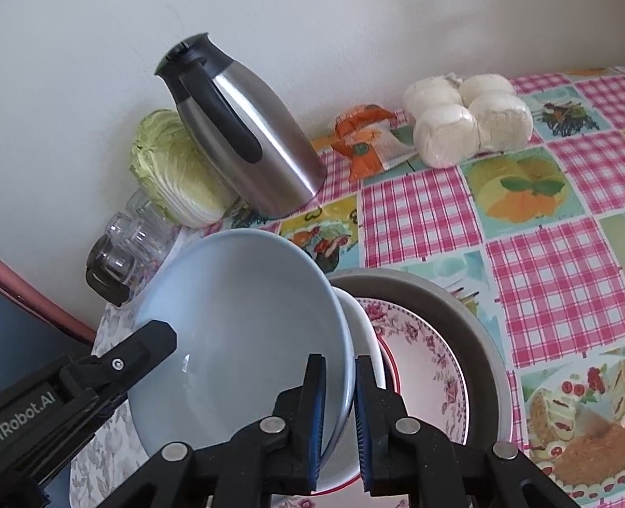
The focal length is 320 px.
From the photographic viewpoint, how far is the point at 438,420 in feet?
0.583

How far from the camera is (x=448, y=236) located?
0.298 meters

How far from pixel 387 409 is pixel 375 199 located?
316 millimetres

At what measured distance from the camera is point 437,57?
16.60 inches

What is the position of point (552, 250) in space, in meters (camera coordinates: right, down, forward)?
(0.217, -0.008, 0.230)

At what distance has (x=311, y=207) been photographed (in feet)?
1.428

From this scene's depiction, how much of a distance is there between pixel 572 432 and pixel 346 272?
0.224 meters

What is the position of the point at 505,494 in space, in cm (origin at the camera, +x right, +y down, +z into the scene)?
(3.9, 4.9, 4.2)

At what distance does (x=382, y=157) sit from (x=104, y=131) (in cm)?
58.1

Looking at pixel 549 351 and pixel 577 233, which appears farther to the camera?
pixel 577 233

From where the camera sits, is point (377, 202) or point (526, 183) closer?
point (526, 183)

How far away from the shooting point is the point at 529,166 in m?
0.286

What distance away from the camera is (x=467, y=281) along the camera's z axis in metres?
0.260

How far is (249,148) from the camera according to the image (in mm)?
322

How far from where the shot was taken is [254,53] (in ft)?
1.456

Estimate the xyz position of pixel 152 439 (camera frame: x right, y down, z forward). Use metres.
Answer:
(-0.079, 0.086, 0.119)

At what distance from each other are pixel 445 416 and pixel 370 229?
0.223 meters

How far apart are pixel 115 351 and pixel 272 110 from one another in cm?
33.9

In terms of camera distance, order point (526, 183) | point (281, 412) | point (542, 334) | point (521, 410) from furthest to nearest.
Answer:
point (526, 183), point (542, 334), point (521, 410), point (281, 412)

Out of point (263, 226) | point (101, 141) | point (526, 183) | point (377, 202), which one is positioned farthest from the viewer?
point (101, 141)

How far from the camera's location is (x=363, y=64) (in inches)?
17.80

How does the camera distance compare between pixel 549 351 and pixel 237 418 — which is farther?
pixel 549 351

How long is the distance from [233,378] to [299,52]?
1.605 feet
